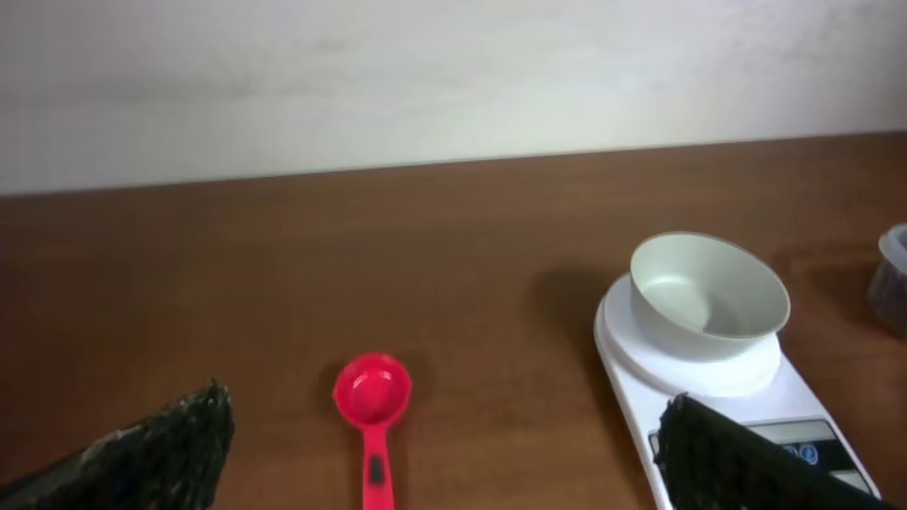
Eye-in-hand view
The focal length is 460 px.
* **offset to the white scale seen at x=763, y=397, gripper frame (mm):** right 244, down 186, forward 204
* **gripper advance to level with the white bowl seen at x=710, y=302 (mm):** 280
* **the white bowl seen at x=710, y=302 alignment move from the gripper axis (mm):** right 230, down 146
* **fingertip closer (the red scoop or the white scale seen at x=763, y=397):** red scoop
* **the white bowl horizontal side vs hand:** right
